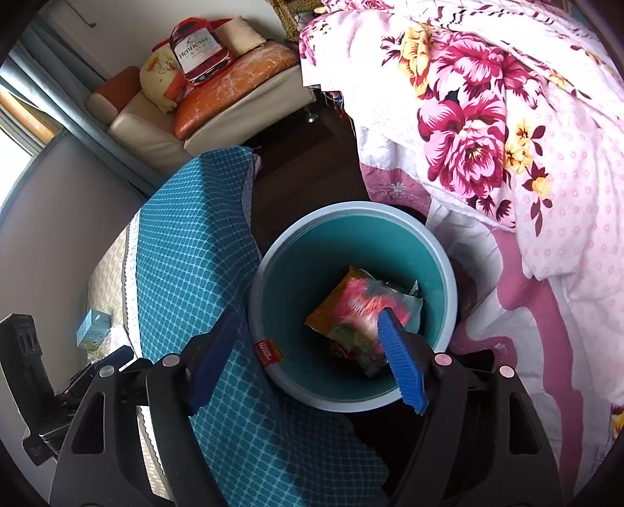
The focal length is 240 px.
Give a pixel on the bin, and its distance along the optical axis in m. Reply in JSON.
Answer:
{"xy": [273, 250], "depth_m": 0.307}

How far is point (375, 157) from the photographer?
0.411 meters

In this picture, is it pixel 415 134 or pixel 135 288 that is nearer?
pixel 415 134

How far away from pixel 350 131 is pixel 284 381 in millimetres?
1087

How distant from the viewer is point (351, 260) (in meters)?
0.391

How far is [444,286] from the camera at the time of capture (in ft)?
0.705

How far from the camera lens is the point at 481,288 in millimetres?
293

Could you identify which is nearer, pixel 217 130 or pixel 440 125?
pixel 440 125

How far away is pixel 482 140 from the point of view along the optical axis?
6.32 inches

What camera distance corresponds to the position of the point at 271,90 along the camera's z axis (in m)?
0.862

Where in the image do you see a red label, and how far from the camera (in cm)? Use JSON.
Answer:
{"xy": [268, 351], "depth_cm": 26.2}

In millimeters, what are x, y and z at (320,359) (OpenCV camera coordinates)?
(19, 167, 347)

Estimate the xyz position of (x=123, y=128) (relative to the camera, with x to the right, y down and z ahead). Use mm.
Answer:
(-796, -531, 705)

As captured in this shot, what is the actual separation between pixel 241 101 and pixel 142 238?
777 millimetres

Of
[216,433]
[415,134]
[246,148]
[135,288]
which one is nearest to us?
[216,433]

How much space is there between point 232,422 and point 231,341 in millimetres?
152

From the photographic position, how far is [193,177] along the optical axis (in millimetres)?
382

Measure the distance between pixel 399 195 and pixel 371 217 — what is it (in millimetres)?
253

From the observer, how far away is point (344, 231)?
0.323 metres
